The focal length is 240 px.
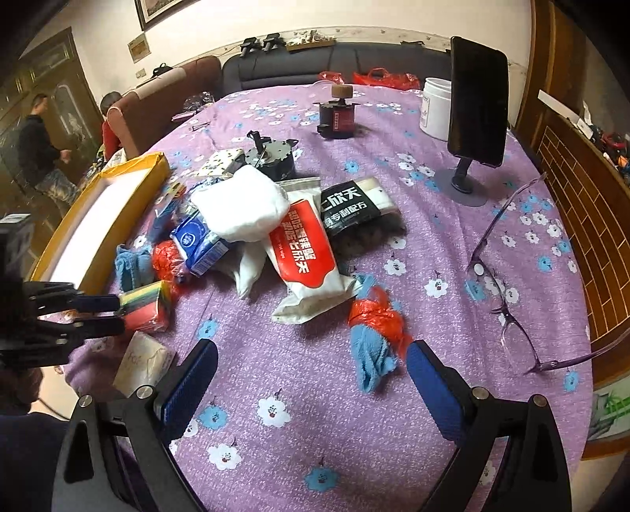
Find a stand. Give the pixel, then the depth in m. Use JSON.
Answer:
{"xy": [463, 186], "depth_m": 0.277}

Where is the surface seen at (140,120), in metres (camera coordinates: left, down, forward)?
(1.032, -0.914, 0.971)

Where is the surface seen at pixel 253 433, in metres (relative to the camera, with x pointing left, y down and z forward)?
(0.044, 0.125, 0.152)

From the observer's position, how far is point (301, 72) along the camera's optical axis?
1142 mm

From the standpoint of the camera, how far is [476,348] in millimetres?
165

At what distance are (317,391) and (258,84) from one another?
1774 millimetres

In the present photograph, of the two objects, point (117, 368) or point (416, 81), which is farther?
point (416, 81)

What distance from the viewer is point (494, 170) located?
0.956 ft

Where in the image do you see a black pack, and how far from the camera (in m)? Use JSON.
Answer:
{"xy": [354, 205], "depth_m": 0.217}

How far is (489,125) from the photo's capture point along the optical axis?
191 millimetres

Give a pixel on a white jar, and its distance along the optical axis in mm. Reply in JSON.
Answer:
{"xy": [435, 108], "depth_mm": 310}

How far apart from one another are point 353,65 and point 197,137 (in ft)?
3.85

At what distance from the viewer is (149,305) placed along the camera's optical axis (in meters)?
0.20

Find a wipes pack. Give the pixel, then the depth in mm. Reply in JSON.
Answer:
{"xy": [303, 251], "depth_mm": 182}

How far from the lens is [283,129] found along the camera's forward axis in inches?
16.00

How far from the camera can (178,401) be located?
2.69 inches

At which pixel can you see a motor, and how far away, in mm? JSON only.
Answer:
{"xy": [272, 153], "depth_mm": 265}

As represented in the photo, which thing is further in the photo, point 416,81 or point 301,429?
point 416,81

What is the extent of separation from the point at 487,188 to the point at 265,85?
1.59 metres

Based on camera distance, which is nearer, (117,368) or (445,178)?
(117,368)

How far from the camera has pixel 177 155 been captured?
425 millimetres

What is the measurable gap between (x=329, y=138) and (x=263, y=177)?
23.6cm
